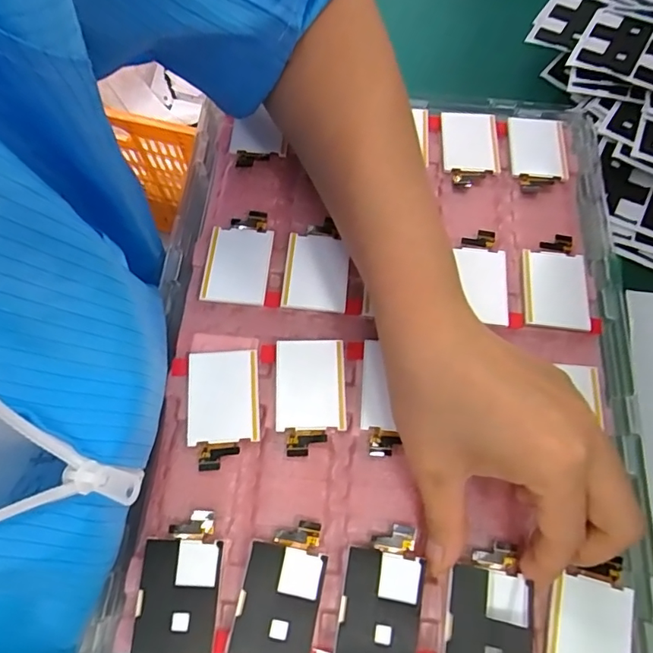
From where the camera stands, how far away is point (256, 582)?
219mm

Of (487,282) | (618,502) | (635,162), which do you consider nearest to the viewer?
(618,502)

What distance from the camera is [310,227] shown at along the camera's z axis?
288 mm

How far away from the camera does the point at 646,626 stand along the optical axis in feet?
0.749

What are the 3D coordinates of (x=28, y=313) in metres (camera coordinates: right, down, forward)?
(-0.097, -0.004, 0.161)

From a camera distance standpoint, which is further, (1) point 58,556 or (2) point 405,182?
(2) point 405,182

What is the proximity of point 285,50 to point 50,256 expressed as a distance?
139mm

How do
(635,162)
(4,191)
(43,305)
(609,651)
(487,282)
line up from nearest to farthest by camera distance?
(4,191) → (43,305) → (609,651) → (487,282) → (635,162)

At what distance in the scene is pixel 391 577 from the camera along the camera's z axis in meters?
0.222

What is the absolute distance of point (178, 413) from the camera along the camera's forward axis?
251 mm

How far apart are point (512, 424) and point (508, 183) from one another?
18.5 cm

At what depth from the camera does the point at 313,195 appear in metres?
0.298

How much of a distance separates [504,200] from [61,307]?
0.255 m

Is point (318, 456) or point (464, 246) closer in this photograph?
point (318, 456)

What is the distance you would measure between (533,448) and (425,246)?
0.316ft

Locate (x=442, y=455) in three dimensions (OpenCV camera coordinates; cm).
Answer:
(4.7, 5.3, 20.2)

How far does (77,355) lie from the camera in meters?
0.176

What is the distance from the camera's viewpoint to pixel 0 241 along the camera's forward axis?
0.148 metres

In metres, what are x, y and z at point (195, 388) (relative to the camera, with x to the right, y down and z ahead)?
(-0.067, 0.031, 0.251)

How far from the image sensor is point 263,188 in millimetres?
303

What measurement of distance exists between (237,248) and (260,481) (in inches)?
4.99

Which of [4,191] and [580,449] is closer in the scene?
[4,191]

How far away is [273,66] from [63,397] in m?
0.167
